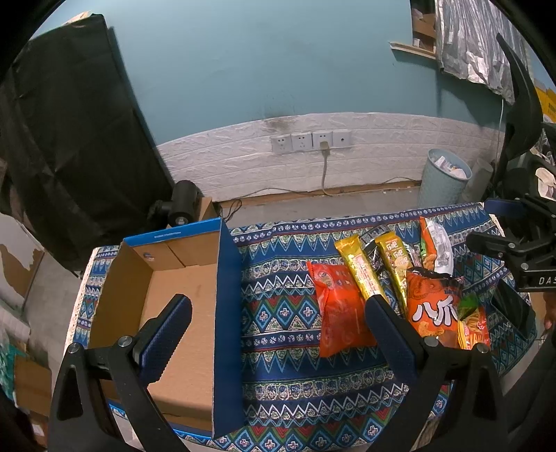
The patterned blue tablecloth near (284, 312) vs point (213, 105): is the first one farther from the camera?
nope
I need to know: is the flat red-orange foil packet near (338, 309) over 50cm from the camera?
nope
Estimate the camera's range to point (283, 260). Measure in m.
Point (283, 260) sits about 0.369m away.
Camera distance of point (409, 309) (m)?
Its depth is about 0.242m.
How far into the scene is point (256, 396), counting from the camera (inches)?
About 9.4in.
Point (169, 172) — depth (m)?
About 0.893m from the camera.
